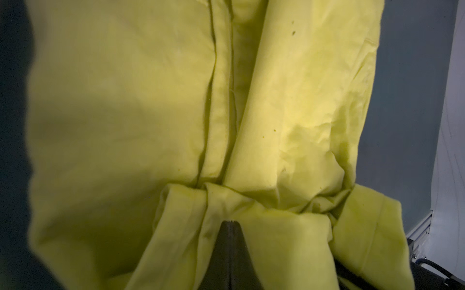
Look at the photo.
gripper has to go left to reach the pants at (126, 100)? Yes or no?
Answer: yes
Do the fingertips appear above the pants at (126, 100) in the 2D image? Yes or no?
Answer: no
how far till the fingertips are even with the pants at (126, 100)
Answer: 0.8 inches
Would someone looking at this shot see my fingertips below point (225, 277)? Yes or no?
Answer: no
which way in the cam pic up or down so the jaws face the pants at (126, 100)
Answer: up
